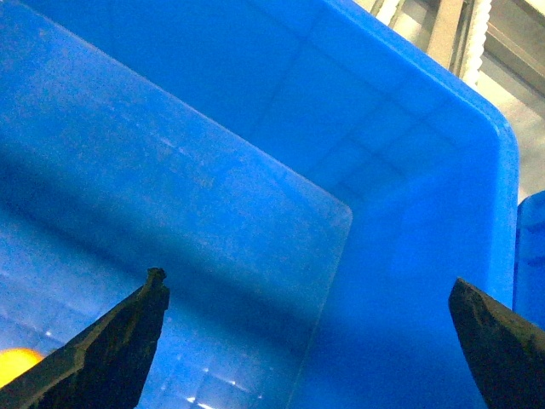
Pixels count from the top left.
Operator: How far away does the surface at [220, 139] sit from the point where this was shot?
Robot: 31.1 centimeters.
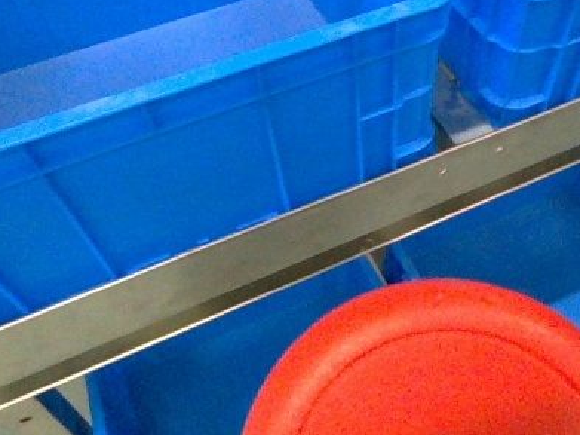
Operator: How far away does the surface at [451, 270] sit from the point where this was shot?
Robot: 101.3 centimeters.
